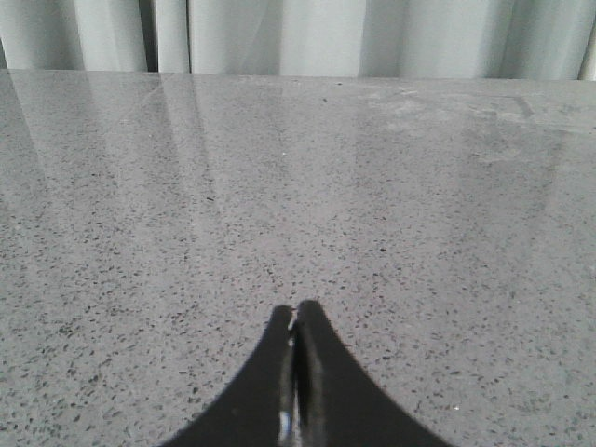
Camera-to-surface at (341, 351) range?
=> 3.5 inches
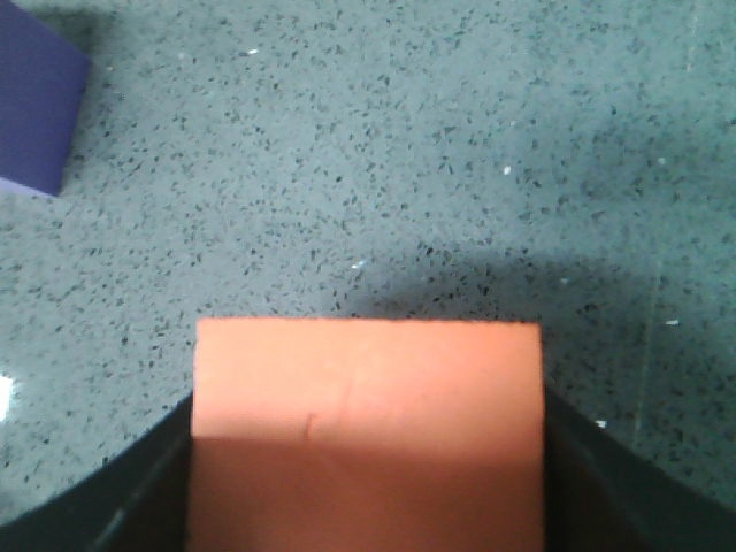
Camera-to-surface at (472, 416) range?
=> 3.6 inches
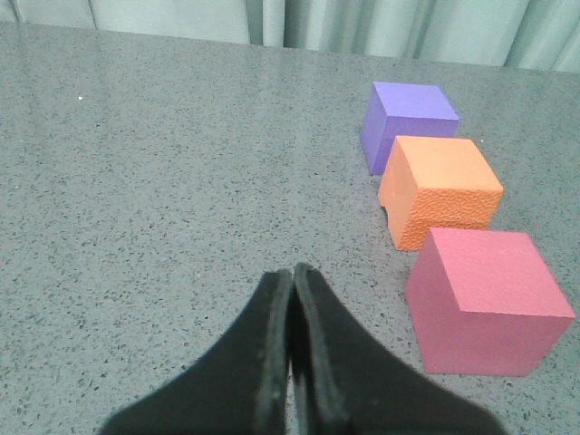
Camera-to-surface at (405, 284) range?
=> 11.8 inches
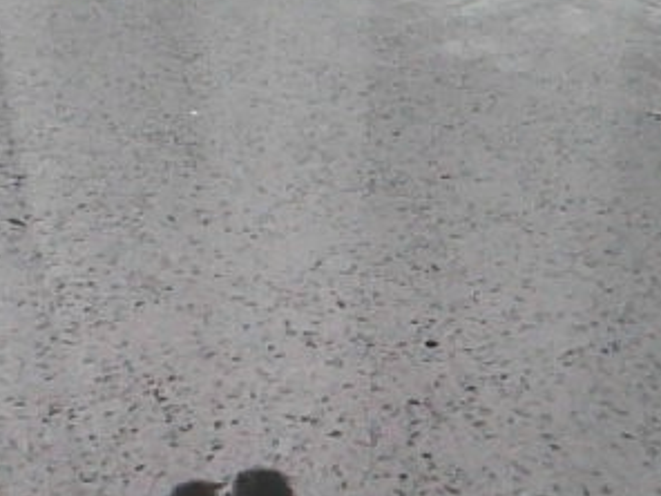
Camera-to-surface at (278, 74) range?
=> 17.0 inches
